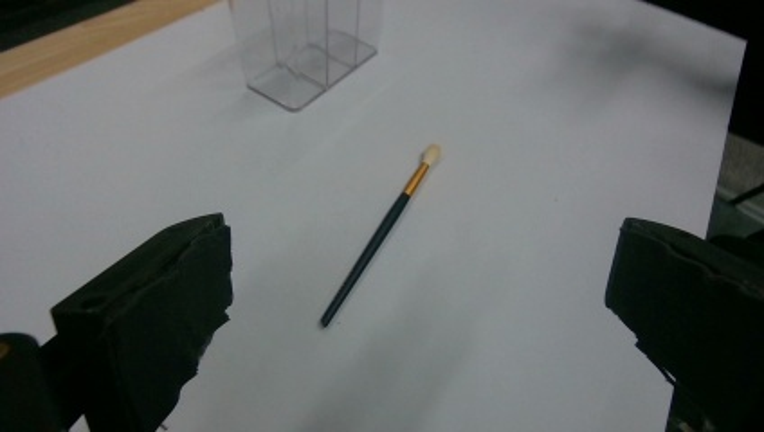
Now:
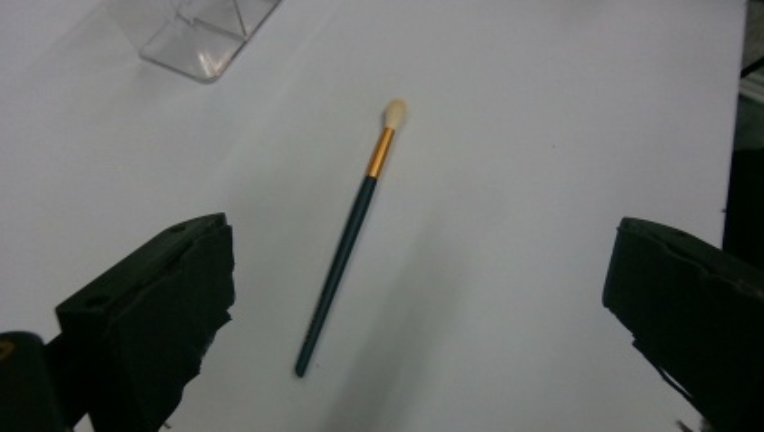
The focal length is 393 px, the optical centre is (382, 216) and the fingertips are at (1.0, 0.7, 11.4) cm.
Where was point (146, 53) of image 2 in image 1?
[253, 85]
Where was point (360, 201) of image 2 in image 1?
[394, 210]
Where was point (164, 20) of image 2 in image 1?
[271, 66]
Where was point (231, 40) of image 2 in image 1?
[316, 86]
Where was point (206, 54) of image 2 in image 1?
[296, 92]
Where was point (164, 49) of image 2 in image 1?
[267, 84]
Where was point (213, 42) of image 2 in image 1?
[303, 85]
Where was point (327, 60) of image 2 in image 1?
[385, 111]
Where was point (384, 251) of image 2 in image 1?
[407, 249]
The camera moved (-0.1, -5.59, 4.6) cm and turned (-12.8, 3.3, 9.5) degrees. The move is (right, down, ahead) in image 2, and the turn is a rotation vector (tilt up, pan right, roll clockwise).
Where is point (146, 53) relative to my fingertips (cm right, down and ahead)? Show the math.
Match in image 1: (253, 85)
Lens distortion: small
Without the rotation = (253, 85) rotated by (12.8, -3.3, -9.5) degrees = (182, 3)
Parallax in y = 3 - 53 = -50 px
Pixels from centre = 3 - 216 = -213 px
Depth = (focal length * move down - pixels from centre * move ahead) / parallax = (393 * (-5.59) - (-213) * 4.6) / (-50) = (-2196.87 - (-979.8)) / (-50) = -1217.07 / (-50) = 24.3 cm
Right of the camera ≈ -14.7 cm
Down from the camera ≈ -10.3 cm
Offset = (right, down, depth) - fingertips = (-14.7, -10.3, 24.3) - (1.0, 0.7, 11.4) = (-15.7, -11.0, 12.9) cm
Between the fingers? no
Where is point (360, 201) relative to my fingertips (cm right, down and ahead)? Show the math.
Match in image 1: (394, 210)
Lens distortion: small
Without the rotation = (394, 210) rotated by (12.8, -3.3, -9.5) degrees = (363, 121)
Parallax in y = 121 - 201 = -80 px
Pixels from centre = 121 - 216 = -95 px
Depth = (focal length * move down - pixels from centre * move ahead) / parallax = (393 * (-5.59) - (-95) * 4.6) / (-80) = (-2196.87 - (-437)) / (-80) = -1759.87 / (-80) = 22.0 cm
Right of the camera = (x - centre x) * depth / focal length = (360 - 382) * 22.0 / 393 = -1.2 cm
Down from the camera = (y - centre y) * depth / focal length = (201 - 216) * 22.0 / 393 = -0.8 cm
Offset = (right, down, depth) - fingertips = (-1.2, -0.8, 22.0) - (1.0, 0.7, 11.4) = (-2.2, -1.5, 10.6) cm
Between the fingers? no
